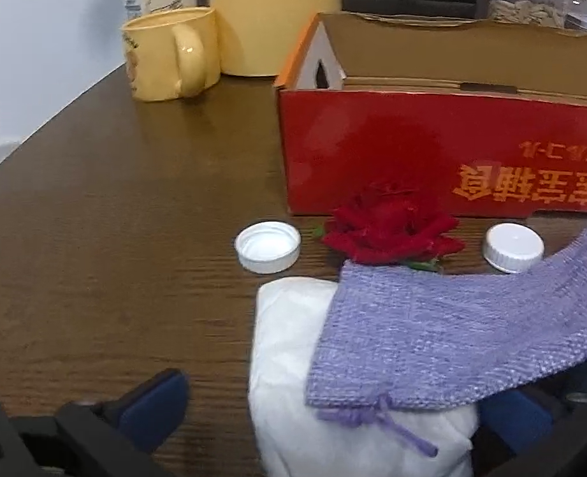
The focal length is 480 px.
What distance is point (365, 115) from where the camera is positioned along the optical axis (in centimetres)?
21.4

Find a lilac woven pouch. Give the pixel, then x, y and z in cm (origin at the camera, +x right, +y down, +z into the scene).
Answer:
[498, 327], at (7.0, 3.0, 15.1)

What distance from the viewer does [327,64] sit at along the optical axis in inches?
14.42

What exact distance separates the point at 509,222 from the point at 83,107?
42.9 cm

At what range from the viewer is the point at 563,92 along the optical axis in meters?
0.401

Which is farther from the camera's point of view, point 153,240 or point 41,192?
point 41,192

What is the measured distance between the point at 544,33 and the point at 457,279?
1.048ft

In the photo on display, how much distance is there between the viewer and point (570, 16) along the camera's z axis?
1.687ft

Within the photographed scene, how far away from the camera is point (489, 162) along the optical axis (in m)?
0.220

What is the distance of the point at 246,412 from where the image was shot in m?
0.162

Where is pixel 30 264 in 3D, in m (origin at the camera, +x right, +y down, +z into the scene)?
(-0.153, 0.014, 0.245)

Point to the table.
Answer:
[51, 289]

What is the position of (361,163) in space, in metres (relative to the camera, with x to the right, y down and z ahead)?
(0.033, -0.037, 0.231)

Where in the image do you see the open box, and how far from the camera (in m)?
(529, 161), 0.216 m

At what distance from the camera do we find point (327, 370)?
141 millimetres

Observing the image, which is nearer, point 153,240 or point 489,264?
point 489,264

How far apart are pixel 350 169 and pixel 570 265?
11.6 centimetres

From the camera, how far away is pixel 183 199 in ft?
0.931

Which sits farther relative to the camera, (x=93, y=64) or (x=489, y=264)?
(x=93, y=64)

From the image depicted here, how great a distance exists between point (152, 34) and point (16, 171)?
0.173 metres
